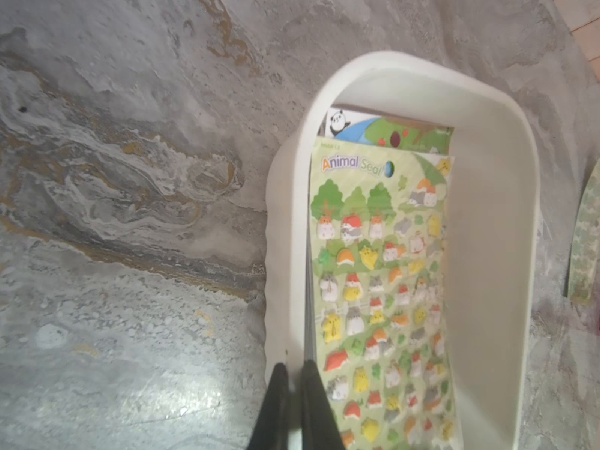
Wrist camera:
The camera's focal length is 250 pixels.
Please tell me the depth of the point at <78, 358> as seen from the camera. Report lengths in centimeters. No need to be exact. 11
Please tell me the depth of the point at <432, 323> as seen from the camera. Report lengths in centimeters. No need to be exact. 15
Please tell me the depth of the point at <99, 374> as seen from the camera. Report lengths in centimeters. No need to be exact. 11
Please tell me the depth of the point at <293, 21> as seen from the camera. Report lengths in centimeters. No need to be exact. 15
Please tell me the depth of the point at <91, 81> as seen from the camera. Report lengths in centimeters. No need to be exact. 11
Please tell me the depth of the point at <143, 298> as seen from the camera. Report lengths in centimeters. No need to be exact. 12
